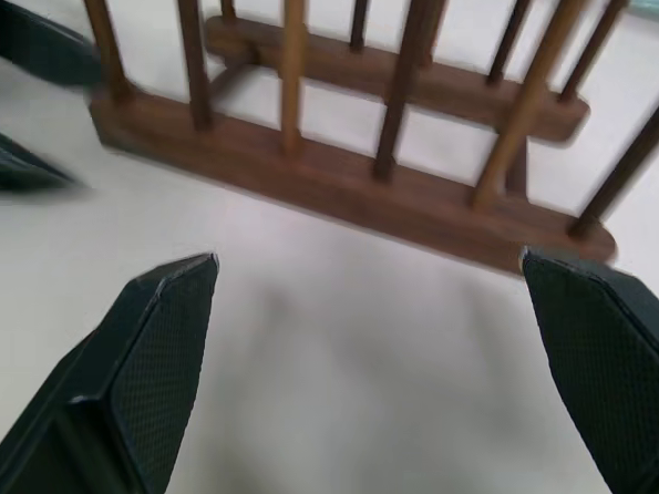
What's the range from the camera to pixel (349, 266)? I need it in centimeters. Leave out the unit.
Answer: 15.5
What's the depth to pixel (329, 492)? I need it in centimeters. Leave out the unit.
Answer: 10.6
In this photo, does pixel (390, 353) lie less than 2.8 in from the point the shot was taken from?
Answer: No
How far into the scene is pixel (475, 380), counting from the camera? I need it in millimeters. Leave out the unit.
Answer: 125
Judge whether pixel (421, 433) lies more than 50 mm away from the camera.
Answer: Yes
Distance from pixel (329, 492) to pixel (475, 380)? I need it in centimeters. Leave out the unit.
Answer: 5.0
